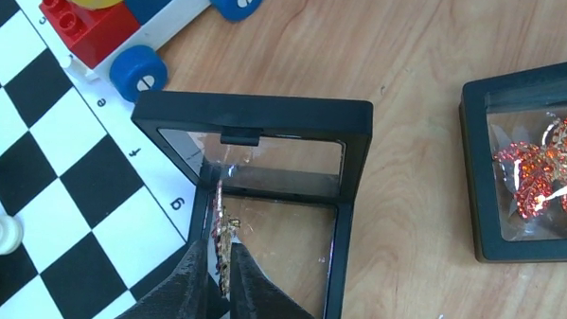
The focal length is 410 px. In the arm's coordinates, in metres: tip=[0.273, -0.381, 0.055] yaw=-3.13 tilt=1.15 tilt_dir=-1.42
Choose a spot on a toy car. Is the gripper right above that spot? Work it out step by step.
Toy car: pixel (114, 36)
Where the gripper would land: (245, 262)
Gap right in the image ≈ -0.051 m
Gap up in the image ≈ 0.100 m
Image right, in the arm's axes = (cos(yaw), sin(yaw)) = (cos(-3.13), sin(-3.13)) = (-1.000, -0.012)
Image up, in the arm's axes = (-sin(yaw), cos(yaw)) = (0.012, -1.000)
Move = gap right * image right + gap up * image up = -0.051 * (-1.000, -0.012) + 0.100 * (0.012, -1.000) = (0.052, -0.099) m
New position = tip + move = (0.273, -0.381) + (0.052, -0.099) = (0.325, -0.480) m
Length of the move = sqrt(0.052^2 + (-0.099)^2) = 0.112 m
Lined up (within 0.02 m)? 0.112 >= 0.02, so no
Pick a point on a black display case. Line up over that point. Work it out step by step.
Black display case: pixel (538, 112)
Where the gripper would land: (245, 262)
Gap right in the image ≈ 0.119 m
Gap up in the image ≈ 0.053 m
Image right, in the arm's axes = (cos(yaw), sin(yaw)) = (cos(-3.13), sin(-3.13)) = (-1.000, -0.012)
Image up, in the arm's axes = (-sin(yaw), cos(yaw)) = (0.012, -1.000)
Move = gap right * image right + gap up * image up = 0.119 * (-1.000, -0.012) + 0.053 * (0.012, -1.000) = (-0.118, -0.054) m
New position = tip + move = (0.273, -0.381) + (-0.118, -0.054) = (0.155, -0.435) m
Length of the move = sqrt((-0.118)^2 + (-0.054)^2) = 0.130 m
Lined up already (within 0.02 m)? 0.130 >= 0.02, so no
